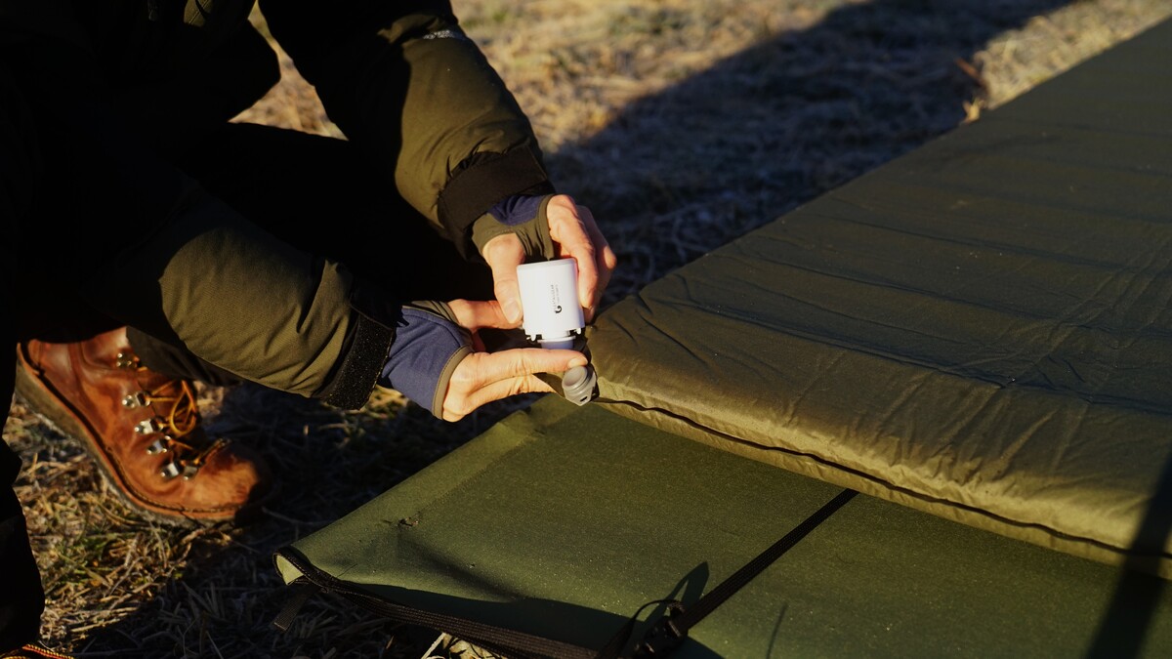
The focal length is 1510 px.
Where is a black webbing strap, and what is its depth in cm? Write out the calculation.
Pixel: (715, 596)
Opposite edges: (600, 657), (856, 493)
Span in the image = √((856 − 600)² + (657 − 493)²) = 304 px
Real span ≈ 21.5 cm
Distance from the camera = focal length × real span / span in the image = 1510 × 21.5 / 304 = 106.8 cm
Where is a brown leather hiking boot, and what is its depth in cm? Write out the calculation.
Pixel: (141, 431)
Opposite edges: (21, 344), (251, 513)
Span in the image = √((251 − 21)² + (513 − 344)²) = 285 px
Real span ≈ 25.9 cm
Distance from the camera = focal length × real span / span in the image = 1510 × 25.9 / 285 = 137.2 cm
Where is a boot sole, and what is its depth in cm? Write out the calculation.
Pixel: (109, 473)
Opposite edges: (16, 385), (250, 520)
Span in the image = √((250 − 16)² + (520 − 385)²) = 270 px
Real span ≈ 25.2 cm
Distance from the camera = focal length × real span / span in the image = 1510 × 25.2 / 270 = 140.9 cm
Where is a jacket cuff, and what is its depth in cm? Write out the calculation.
Pixel: (487, 191)
Opposite edges: (443, 226), (535, 155)
Span in the image = √((535 − 443)² + (226 − 155)²) = 116 px
Real span ≈ 10.2 cm
Distance from the camera = focal length × real span / span in the image = 1510 × 10.2 / 116 = 132.8 cm
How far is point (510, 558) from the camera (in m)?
1.147
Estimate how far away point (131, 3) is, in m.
1.222
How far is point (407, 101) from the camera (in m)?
1.365
